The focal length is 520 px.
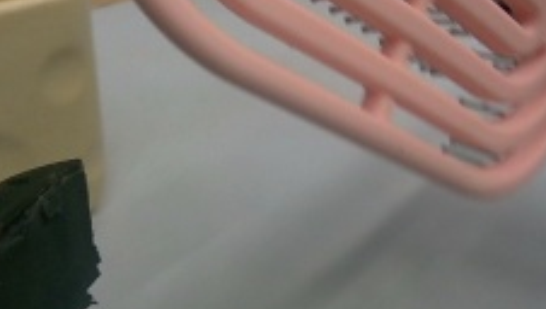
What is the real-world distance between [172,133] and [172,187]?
44 mm

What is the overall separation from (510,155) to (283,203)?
0.177 metres

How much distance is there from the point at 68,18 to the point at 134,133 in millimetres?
123

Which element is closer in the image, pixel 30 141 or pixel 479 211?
pixel 30 141

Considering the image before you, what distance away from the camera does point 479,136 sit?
0.308 ft

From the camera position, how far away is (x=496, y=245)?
0.883ft

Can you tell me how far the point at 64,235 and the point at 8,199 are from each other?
0.010 meters

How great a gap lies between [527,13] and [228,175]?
0.668 feet

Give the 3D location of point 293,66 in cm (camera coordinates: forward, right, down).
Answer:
(38.3, 1.5, -6.4)

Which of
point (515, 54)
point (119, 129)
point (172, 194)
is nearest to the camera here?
point (515, 54)

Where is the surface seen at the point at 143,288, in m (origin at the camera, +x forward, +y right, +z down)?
(0.222, -0.054, 0.057)

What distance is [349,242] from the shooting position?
257 mm

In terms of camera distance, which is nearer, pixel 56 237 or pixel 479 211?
pixel 56 237

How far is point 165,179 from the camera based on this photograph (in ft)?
0.899

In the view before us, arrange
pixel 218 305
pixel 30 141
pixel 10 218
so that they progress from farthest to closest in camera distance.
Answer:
pixel 218 305
pixel 30 141
pixel 10 218

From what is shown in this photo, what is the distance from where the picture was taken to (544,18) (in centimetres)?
9.6

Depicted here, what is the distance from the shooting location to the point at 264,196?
0.900 feet

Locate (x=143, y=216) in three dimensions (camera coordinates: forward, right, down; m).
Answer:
(0.252, -0.062, 0.030)

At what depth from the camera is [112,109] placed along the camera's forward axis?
12.32 inches

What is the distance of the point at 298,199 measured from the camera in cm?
27.6

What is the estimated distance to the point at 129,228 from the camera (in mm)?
246

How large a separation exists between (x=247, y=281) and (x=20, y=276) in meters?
0.165

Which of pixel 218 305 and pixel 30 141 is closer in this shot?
pixel 30 141
